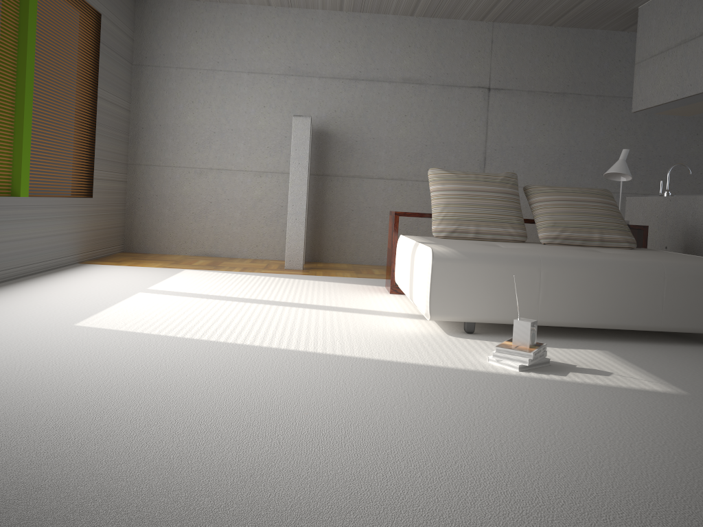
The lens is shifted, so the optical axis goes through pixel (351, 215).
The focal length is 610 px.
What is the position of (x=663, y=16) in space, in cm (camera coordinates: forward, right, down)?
(630, 324, -206)

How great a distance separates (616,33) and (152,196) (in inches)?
244

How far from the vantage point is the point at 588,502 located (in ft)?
5.36

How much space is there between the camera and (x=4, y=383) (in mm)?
2338

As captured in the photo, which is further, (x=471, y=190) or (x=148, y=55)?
(x=148, y=55)

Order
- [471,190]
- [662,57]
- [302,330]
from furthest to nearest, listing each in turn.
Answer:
[662,57]
[471,190]
[302,330]

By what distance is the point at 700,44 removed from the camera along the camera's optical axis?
564 centimetres

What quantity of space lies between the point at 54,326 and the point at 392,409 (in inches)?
80.9

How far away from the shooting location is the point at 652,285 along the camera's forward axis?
12.2 ft

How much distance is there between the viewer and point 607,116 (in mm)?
7743

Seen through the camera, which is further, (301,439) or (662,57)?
(662,57)

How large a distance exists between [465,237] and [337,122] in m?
3.16

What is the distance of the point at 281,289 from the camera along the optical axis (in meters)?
5.13

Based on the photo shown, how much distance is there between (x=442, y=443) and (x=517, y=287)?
186cm

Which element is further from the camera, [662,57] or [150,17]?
[150,17]

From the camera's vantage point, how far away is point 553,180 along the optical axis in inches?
304

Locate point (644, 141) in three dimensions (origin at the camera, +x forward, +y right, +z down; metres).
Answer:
(7.77, 3.76, -0.95)

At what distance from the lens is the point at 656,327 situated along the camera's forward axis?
12.2 ft

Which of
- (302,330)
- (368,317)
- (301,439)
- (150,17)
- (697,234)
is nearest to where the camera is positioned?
(301,439)

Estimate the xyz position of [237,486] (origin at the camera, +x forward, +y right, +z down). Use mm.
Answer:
(1615, -302, 722)

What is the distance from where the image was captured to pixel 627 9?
272 inches

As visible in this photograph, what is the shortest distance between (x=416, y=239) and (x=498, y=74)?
12.6 feet

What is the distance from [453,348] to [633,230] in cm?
301
